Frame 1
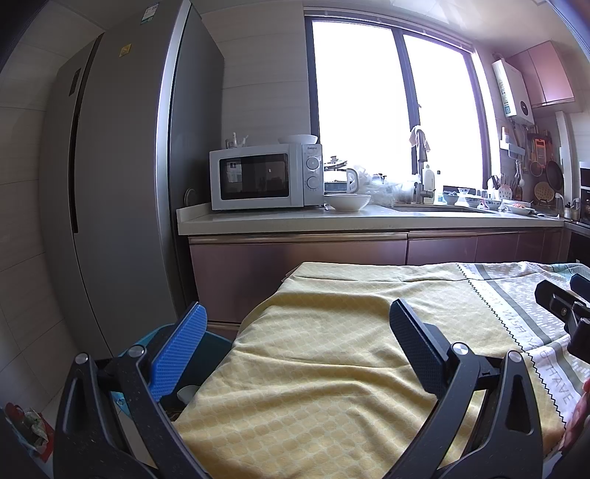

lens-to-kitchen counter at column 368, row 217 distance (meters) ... 0.665
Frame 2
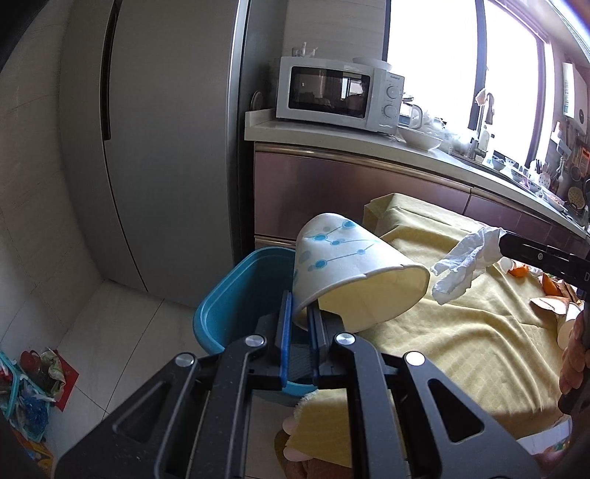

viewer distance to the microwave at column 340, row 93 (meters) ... 0.661
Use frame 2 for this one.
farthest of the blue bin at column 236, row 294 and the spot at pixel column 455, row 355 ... blue bin at column 236, row 294
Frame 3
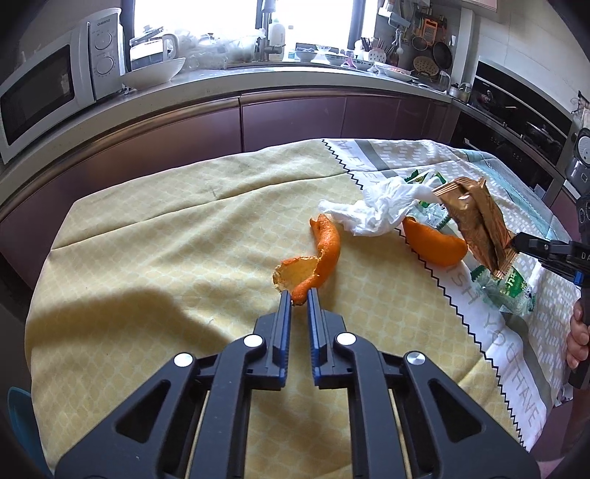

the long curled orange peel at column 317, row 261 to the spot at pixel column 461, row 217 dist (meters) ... 0.133
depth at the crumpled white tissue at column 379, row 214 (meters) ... 0.170
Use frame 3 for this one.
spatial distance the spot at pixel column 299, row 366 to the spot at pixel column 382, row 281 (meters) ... 0.086
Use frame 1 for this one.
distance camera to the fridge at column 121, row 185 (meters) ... 0.550
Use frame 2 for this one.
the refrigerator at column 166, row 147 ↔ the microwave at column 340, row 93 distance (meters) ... 0.587
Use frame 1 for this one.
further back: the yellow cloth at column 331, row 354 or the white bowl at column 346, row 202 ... white bowl
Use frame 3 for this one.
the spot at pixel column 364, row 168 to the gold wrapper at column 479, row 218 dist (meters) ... 0.154
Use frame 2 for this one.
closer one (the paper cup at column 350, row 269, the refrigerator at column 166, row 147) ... paper cup
